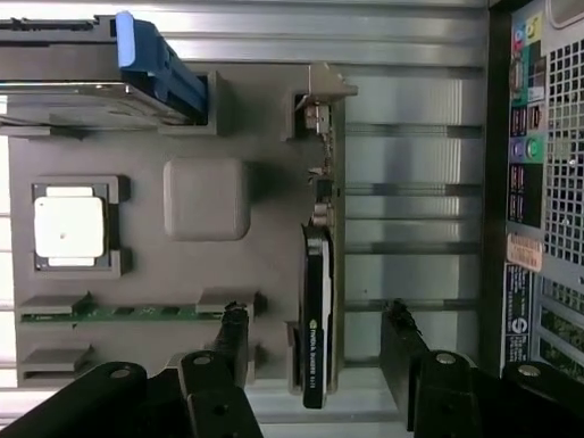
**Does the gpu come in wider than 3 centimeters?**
no

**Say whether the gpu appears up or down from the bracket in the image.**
down

